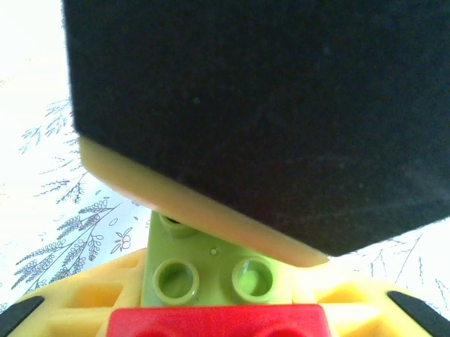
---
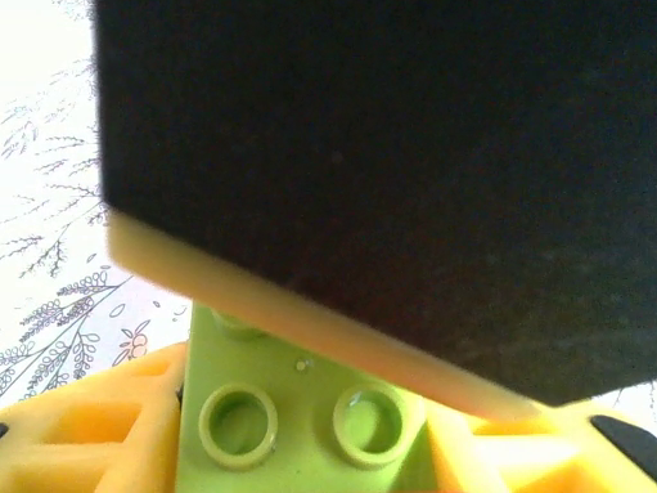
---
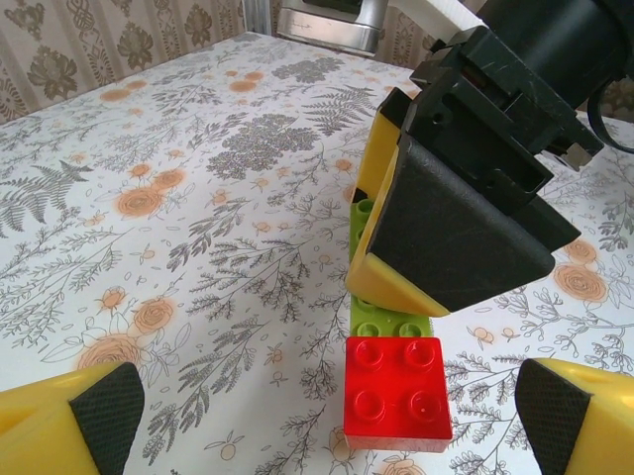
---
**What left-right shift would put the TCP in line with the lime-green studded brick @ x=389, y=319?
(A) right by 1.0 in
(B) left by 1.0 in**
A

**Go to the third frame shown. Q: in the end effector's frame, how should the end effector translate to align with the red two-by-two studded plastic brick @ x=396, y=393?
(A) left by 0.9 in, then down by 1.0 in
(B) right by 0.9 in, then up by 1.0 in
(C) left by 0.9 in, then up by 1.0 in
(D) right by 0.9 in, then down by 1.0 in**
D

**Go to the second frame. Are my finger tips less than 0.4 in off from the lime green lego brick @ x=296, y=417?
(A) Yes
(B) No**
B

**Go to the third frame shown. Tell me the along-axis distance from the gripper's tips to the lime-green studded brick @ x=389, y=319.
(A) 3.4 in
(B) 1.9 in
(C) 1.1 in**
B

